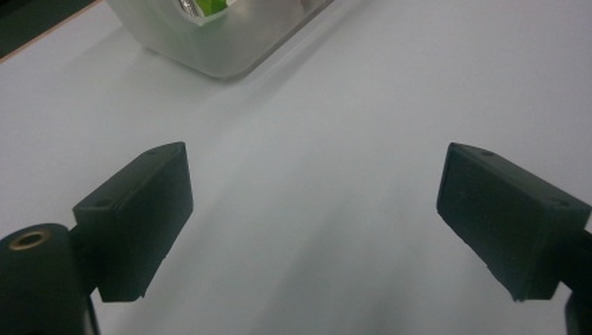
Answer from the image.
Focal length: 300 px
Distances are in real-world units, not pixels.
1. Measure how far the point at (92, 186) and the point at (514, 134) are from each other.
The point at (92, 186) and the point at (514, 134) sit about 9.4 inches from each other.
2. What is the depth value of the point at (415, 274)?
From the lens, the point at (415, 274) is about 4.9 inches away.
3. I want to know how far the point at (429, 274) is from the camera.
From where the picture was taken, the point at (429, 274) is about 4.8 inches away.
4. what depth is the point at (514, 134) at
The camera sees the point at (514, 134) at a depth of 6.1 inches.
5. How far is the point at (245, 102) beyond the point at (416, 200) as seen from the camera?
From the viewpoint, the point at (245, 102) is farther than the point at (416, 200) by approximately 2.4 inches.
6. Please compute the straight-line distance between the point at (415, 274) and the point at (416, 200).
In the real scene, the point at (415, 274) and the point at (416, 200) are separated by 1.4 inches, point to point.
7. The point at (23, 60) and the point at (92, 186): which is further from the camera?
Seen from the camera, of the point at (23, 60) and the point at (92, 186) the further one is the point at (23, 60).
